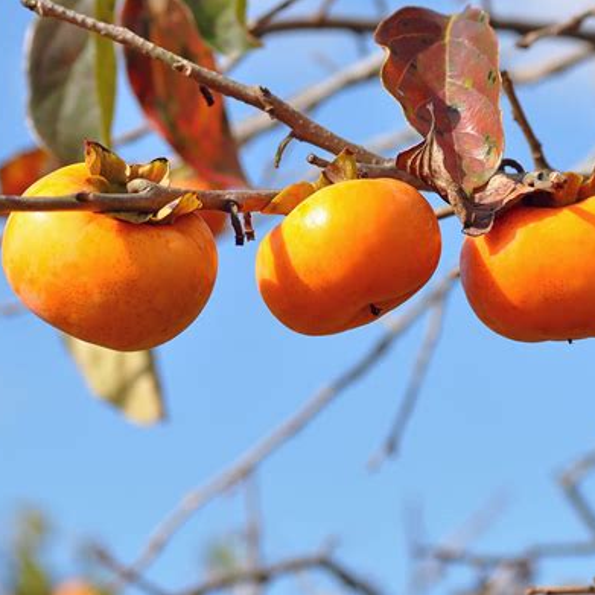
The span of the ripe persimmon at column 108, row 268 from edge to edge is 7.3cm.
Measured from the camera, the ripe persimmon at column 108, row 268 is 66.2cm away.
